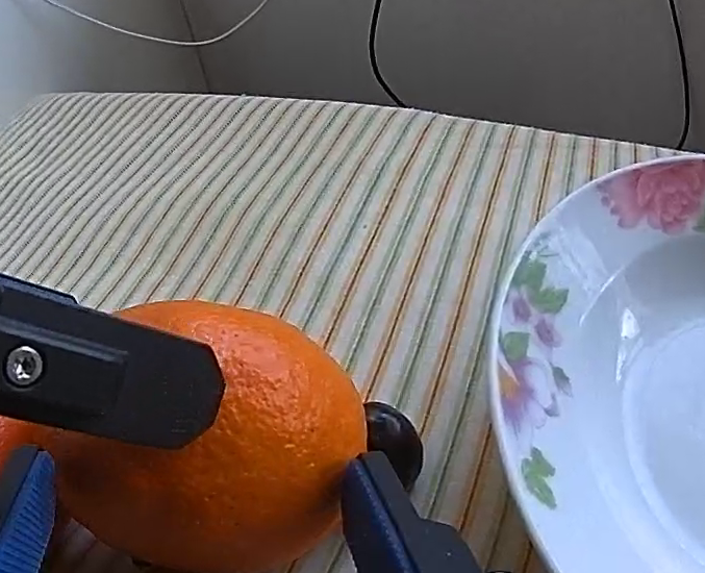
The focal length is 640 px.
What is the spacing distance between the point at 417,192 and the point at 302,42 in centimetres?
30.9

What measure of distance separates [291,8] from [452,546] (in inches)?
18.76

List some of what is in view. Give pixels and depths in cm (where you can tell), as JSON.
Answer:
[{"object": "big orange", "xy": [241, 455], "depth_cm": 11.0}, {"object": "dark round fruit", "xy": [389, 439]}]

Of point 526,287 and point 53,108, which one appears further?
point 53,108

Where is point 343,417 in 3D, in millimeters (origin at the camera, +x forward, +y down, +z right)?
(125, 26, -1)

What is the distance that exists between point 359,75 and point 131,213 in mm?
297

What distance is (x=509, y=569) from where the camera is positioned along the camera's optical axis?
14.5cm

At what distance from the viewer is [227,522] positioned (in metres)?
0.110

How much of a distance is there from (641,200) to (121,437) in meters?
0.173

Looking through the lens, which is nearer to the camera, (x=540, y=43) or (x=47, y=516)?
(x=47, y=516)

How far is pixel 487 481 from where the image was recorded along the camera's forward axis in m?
0.164

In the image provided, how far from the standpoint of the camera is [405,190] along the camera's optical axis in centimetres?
25.4

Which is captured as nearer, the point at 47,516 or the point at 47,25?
the point at 47,516

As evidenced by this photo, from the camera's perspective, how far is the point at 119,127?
331 millimetres

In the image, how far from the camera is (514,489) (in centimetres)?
12.5

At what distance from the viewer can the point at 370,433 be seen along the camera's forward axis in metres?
0.153

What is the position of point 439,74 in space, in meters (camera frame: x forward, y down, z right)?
(0.480, -0.162, 0.073)

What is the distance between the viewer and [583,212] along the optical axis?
0.188 meters
